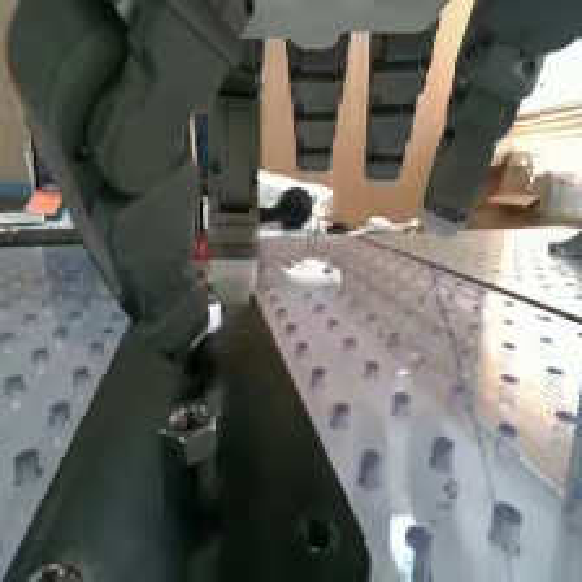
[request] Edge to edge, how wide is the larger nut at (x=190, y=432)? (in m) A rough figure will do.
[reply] 0.01
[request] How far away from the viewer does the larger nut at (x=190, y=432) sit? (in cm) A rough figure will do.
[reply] 8
